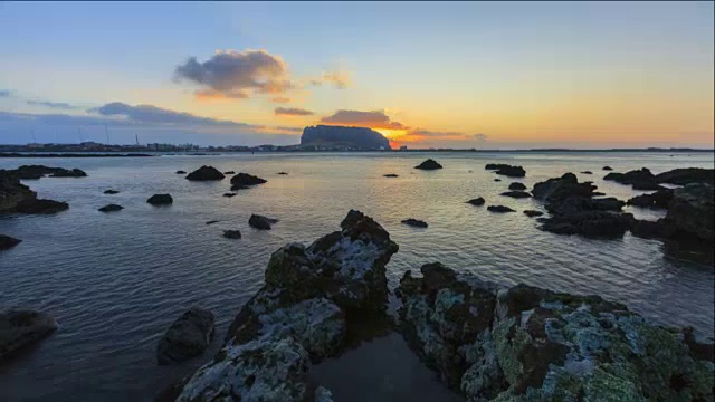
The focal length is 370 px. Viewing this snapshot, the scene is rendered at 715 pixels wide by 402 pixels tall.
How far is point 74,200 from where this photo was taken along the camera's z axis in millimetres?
65000

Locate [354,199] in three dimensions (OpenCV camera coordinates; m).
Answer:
(-0.53, -0.32, 70.44)

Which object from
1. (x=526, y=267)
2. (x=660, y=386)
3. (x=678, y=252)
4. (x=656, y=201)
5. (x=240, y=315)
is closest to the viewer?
(x=660, y=386)

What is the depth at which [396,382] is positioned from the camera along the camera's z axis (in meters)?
15.8

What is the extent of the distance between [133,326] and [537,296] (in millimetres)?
19976

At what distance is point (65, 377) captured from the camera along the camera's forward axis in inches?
620

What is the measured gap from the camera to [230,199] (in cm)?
6862

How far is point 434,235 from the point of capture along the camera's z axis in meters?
41.5

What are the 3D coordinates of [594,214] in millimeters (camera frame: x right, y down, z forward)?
(29699, 1747, 46656)

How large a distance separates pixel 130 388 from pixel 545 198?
7206 centimetres

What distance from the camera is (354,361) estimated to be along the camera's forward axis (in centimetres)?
1720

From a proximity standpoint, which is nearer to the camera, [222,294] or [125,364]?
[125,364]

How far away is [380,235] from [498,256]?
14488mm

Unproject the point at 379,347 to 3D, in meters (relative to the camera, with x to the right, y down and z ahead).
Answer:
(1.07, 7.20, 18.28)

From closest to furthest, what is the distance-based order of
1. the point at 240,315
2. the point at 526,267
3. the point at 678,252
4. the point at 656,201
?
the point at 240,315
the point at 526,267
the point at 678,252
the point at 656,201

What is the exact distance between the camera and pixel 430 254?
111 ft

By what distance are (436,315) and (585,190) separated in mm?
62392

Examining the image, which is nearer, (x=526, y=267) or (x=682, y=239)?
(x=526, y=267)

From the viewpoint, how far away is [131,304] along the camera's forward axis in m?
22.7

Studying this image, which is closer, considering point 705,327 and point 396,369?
point 396,369

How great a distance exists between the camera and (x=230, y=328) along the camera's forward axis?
19.5 metres

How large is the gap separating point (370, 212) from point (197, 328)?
39.1 metres

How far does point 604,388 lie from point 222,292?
22.0 metres
